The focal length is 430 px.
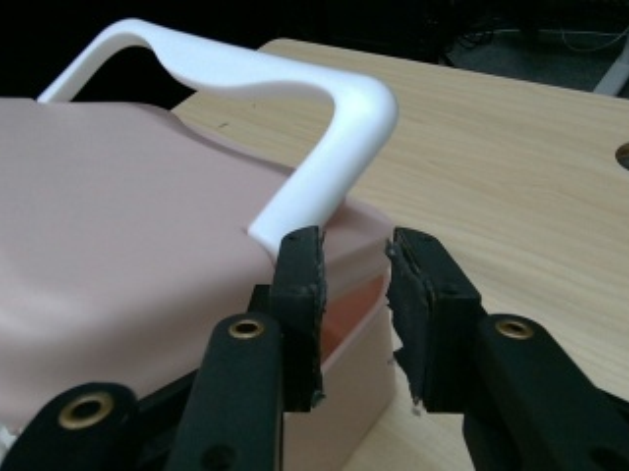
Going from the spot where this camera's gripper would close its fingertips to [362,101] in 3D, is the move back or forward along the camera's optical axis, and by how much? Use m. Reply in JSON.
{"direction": "forward", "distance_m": 0.032}

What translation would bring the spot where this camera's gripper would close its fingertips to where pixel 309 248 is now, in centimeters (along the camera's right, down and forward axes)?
(-1.1, -0.4, -2.1)

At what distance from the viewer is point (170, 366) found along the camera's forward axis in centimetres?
9.9

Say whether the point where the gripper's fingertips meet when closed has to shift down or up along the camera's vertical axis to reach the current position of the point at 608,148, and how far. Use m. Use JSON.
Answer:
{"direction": "up", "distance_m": 0.088}

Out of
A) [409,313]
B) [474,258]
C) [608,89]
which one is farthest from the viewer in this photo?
[608,89]

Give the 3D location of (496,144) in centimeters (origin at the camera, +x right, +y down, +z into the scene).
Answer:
(18.3, -9.2, 42.5)

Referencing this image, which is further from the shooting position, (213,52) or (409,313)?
(213,52)

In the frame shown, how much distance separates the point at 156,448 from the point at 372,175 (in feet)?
1.280

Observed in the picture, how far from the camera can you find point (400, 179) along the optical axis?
16.53 inches

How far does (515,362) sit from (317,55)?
0.635m

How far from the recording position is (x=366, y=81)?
15.0 centimetres

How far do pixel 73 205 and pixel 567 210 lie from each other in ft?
1.183

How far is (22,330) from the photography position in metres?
0.087

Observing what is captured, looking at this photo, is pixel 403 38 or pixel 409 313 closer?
pixel 409 313

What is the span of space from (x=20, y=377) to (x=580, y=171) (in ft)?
1.406

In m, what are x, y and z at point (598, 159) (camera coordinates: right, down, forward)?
(0.260, -0.069, 0.385)

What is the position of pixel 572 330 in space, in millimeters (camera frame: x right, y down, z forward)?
(177, 65, 289)

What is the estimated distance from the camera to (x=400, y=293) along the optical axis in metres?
0.089

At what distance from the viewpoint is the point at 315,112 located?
1.729 ft

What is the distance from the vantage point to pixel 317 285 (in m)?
0.078

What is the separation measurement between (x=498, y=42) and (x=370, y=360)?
1.854 metres

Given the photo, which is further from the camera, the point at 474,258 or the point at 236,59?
the point at 474,258

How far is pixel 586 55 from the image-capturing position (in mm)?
1531

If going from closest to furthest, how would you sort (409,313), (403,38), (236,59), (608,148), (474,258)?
(409,313)
(236,59)
(474,258)
(608,148)
(403,38)

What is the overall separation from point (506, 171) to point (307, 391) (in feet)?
1.244

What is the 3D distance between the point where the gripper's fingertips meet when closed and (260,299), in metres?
0.034

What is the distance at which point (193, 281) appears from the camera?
10.6 centimetres
